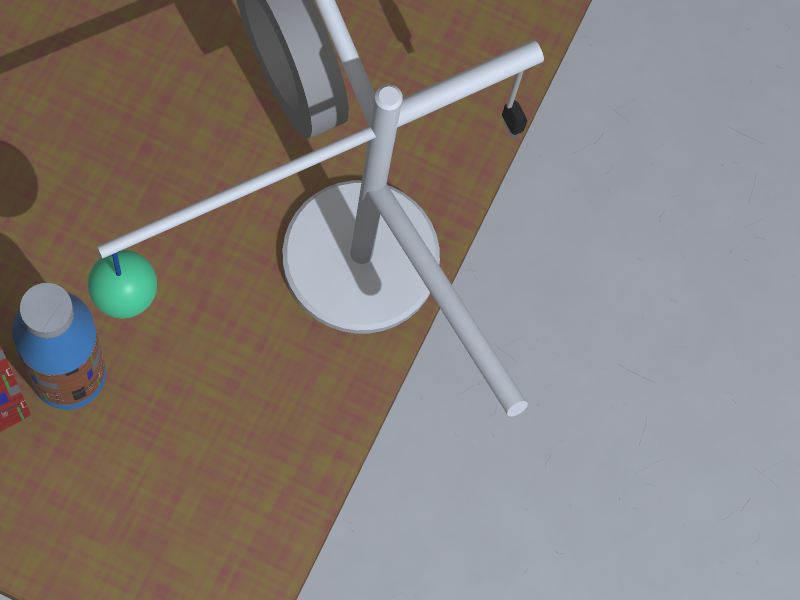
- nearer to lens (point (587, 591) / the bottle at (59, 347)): bottle at (59, 347)
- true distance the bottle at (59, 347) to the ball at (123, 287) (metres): 0.08
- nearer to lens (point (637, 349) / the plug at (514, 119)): plug at (514, 119)
